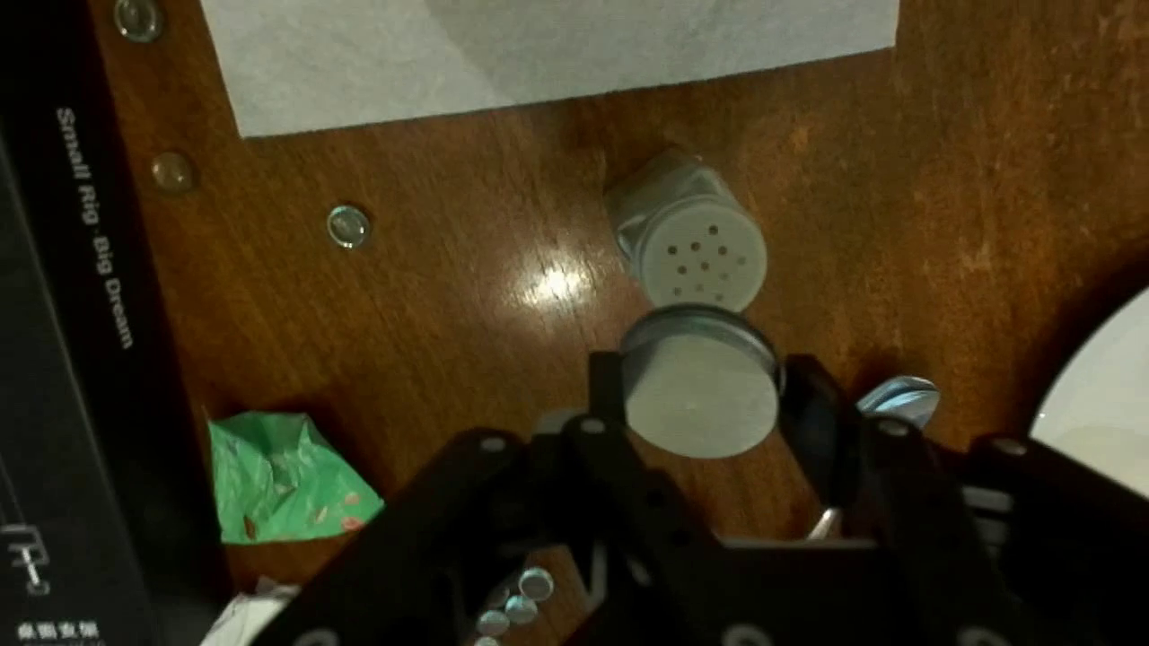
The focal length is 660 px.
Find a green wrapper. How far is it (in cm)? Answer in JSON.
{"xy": [287, 480], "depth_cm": 31.8}
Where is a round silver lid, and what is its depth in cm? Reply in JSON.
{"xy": [700, 396], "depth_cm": 16.3}
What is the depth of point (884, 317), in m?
0.324
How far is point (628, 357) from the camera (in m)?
0.165
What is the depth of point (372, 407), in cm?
33.5
